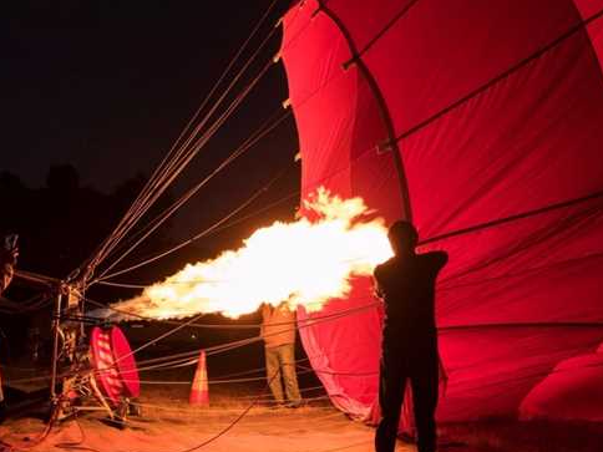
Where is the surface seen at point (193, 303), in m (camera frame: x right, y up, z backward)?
(-0.88, -0.64, -6.09)

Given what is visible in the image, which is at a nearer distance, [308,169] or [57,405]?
[57,405]

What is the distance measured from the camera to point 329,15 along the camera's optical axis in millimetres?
5420

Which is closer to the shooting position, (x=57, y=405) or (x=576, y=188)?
(x=576, y=188)

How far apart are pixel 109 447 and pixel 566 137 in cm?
362

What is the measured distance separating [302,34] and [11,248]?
12.0 feet

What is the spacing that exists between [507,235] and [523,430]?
156 cm

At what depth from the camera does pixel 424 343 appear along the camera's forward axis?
3.78m

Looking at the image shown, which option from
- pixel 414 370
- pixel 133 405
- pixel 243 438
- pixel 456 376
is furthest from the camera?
pixel 133 405

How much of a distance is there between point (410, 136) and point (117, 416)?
331 centimetres

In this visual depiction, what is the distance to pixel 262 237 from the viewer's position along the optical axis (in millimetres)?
6239

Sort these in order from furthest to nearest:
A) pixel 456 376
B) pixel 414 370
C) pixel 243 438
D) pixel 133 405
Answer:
1. pixel 133 405
2. pixel 243 438
3. pixel 456 376
4. pixel 414 370

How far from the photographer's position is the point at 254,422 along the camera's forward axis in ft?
20.6

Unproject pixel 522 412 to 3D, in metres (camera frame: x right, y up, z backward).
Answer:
(1.50, -1.26, -4.83)

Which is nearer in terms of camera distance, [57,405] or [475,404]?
[475,404]

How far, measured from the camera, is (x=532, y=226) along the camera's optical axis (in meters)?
4.19

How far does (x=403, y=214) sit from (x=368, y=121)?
40.3 inches

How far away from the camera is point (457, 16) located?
4567mm

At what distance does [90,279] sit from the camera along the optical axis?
242 inches

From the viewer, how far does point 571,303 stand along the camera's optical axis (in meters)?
4.22

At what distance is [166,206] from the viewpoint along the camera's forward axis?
18494 millimetres

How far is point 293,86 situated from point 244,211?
4.02 feet

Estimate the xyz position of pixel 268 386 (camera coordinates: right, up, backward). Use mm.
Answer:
(-334, -1662, -7569)
